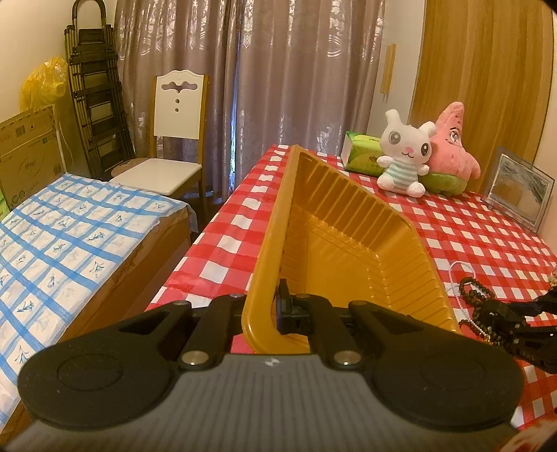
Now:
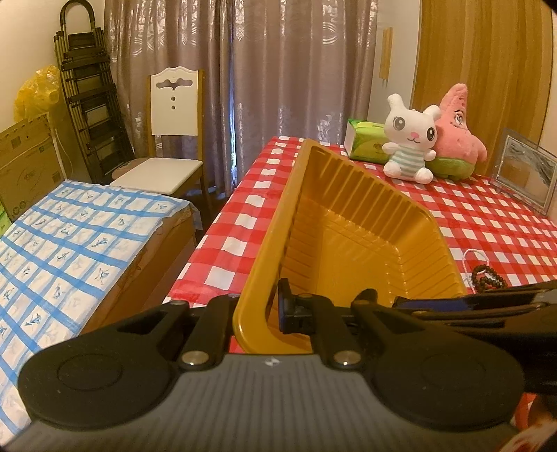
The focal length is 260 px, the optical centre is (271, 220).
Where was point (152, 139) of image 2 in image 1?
[154, 140]
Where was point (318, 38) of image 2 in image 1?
[323, 51]
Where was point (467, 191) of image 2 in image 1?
[458, 206]
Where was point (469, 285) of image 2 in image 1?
[453, 294]
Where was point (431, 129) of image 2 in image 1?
[425, 145]
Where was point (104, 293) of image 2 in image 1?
[98, 286]
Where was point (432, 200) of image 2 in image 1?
[423, 213]
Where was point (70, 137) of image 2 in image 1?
[73, 131]
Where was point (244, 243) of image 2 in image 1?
[239, 242]
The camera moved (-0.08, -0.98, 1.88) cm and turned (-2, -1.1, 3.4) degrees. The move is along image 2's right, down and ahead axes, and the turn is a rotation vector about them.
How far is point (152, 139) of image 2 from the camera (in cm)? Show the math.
In image 1: (154, 140)
Lens distortion: too large to triangulate
Estimated depth ≈ 143.0 cm
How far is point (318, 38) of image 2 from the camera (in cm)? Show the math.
In image 1: (323, 51)
Lens distortion: too large to triangulate
Estimated depth ≈ 117.3 cm
